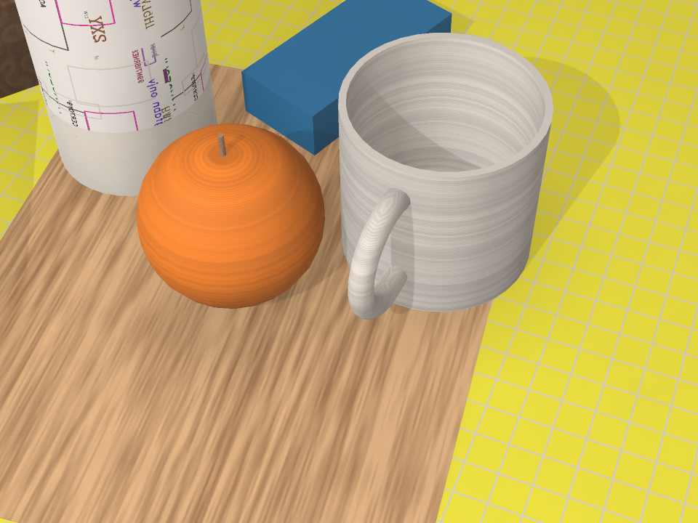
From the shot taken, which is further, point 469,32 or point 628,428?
point 469,32

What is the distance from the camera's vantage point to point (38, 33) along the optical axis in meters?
0.461

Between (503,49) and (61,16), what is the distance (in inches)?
6.95

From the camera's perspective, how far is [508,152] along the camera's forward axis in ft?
1.625

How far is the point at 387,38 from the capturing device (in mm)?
554

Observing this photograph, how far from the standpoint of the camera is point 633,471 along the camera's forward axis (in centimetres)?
42.8

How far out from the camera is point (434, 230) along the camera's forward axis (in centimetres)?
43.8

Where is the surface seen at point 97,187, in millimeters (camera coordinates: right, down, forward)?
(-116, -34, 522)

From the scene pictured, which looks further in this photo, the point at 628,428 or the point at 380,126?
the point at 380,126

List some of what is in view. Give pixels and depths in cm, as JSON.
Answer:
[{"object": "mug", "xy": [439, 213], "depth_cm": 43.1}]

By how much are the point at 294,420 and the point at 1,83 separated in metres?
0.243

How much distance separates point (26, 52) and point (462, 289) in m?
0.251

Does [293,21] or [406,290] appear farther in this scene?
[293,21]

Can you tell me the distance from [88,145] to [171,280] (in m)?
0.091

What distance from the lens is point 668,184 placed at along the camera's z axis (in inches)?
20.62

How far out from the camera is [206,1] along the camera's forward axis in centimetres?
61.6

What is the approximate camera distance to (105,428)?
443mm

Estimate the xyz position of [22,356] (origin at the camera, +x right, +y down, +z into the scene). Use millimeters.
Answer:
(-134, 39, 466)
